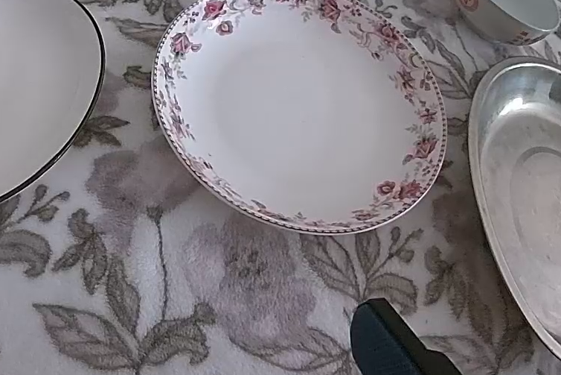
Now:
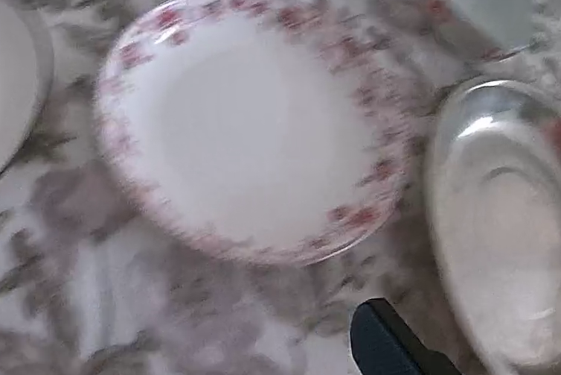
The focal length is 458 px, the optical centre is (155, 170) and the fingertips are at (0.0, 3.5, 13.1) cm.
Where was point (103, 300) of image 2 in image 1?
[161, 274]
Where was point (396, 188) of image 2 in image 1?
[437, 165]
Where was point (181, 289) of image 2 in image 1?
[238, 262]
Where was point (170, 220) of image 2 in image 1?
[226, 194]
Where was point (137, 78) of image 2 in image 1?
[187, 65]
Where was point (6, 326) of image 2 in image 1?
[63, 303]
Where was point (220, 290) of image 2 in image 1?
[275, 262]
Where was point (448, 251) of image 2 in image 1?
[489, 226]
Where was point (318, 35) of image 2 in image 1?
[356, 23]
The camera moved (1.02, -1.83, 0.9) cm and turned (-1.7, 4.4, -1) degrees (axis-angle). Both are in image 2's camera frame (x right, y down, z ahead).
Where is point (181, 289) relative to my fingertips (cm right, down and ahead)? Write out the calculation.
Match in image 1: (238, 262)
Lens distortion: small
Without the rotation = (238, 262) rotated by (1.7, -4.4, 1) degrees = (200, 248)
Shift in y = 248 - 289 = -41 px
Pixels from centre = 248 - 170 = 78 px
Depth = (focal length * move down - pixels from centre * move ahead) / shift = (458 * (-1.83) - 78 * 0.9) / (-41) = (-838.14 - 70.2) / (-41) = -908.34 / (-41) = 22.2 cm
Right of the camera ≈ 1.3 cm
Down from the camera ≈ 5.9 cm
From the fingertips = (right, down, depth) - fingertips = (1.3, 5.9, 22.2) - (0.0, 3.5, 13.1) = (1.3, 2.4, 9.1) cm
If I closed now, would that point be between the fingertips? no
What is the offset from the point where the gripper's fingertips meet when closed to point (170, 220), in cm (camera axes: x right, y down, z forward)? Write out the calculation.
Match in image 1: (226, 194)
Lens distortion: small
Without the rotation = (226, 194) rotated by (1.7, -4.4, 1) degrees = (190, 181)
Shift in y = 181 - 220 = -39 px
Pixels from centre = 181 - 170 = 11 px
Depth = (focal length * move down - pixels from centre * move ahead) / shift = (458 * (-1.83) - 11 * 0.9) / (-39) = (-838.14 - 9.9) / (-39) = -848.04 / (-39) = 21.7 cm
Right of the camera = (x - centre x) * depth / focal length = (170 - 155) * 21.7 / 458 = 0.7 cm
Down from the camera = (y - centre y) * depth / focal length = (220 - 170) * 21.7 / 458 = 2.4 cm
From the fingertips = (right, down, depth) - fingertips = (0.7, 2.4, 21.7) - (0.0, 3.5, 13.1) = (0.7, -1.1, 8.6) cm
If I closed now, would that point be between the fingertips? no
